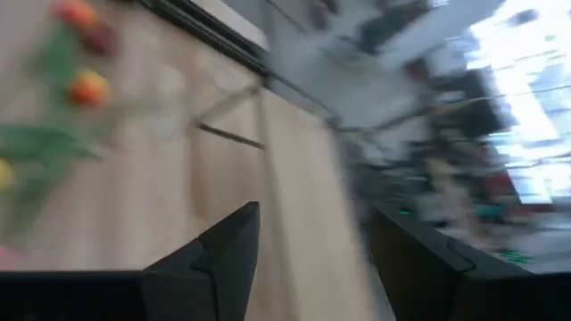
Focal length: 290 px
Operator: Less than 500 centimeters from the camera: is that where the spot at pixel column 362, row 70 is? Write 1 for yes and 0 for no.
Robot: 1
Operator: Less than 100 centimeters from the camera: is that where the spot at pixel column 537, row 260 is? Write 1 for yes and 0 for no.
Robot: 0
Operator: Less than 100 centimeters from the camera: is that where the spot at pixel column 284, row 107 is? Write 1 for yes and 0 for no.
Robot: 1
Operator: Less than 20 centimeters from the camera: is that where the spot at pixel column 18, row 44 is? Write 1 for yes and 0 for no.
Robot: 0
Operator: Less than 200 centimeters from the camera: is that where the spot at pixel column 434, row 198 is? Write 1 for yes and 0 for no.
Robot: 0
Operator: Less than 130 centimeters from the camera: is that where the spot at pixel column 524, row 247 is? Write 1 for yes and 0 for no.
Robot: 0
